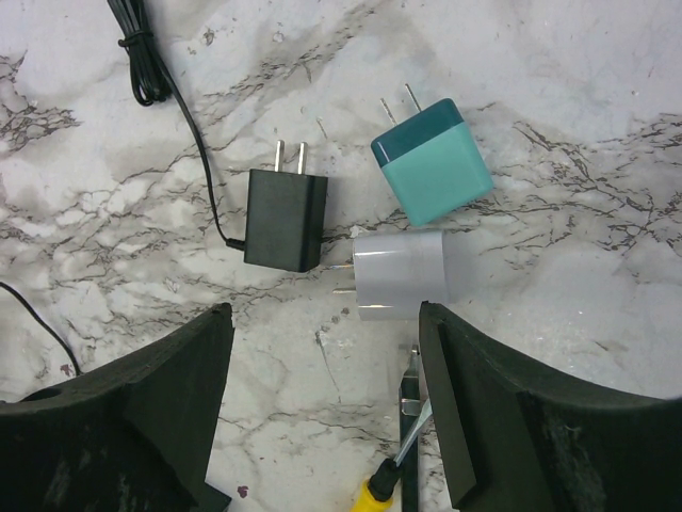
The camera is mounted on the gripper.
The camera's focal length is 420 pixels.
Q1. Compared with the point at (383,88), is the point at (220,288) farther from the camera?
A1. yes

Q2. Compared with the point at (653,132), is the point at (149,41) farther from the camera?
A2. yes

Q3. Compared with the point at (434,148), is the point at (490,488) farther from the camera?
A3. no

Q4. Please tell me the depth of the point at (526,399) as seen from the camera. Use meters. No need to be exact. Tell me briefly.
A4. Estimated at 0.07 metres.

Q5. Could you work out the distance between the point at (490,488) and the point at (149,41)? Use meters. No need to be exact. Tell me briefly.
A5. Straight line: 0.26 metres.

